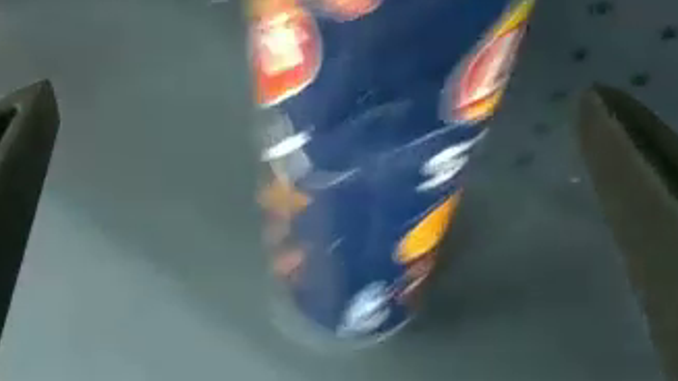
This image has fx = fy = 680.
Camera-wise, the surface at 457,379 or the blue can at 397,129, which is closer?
the blue can at 397,129
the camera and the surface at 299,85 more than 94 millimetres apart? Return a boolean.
true
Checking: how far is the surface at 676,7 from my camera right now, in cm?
26.8 centimetres
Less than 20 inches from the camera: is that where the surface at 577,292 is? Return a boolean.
true
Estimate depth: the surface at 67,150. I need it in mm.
355 millimetres
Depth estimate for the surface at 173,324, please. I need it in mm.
305 millimetres
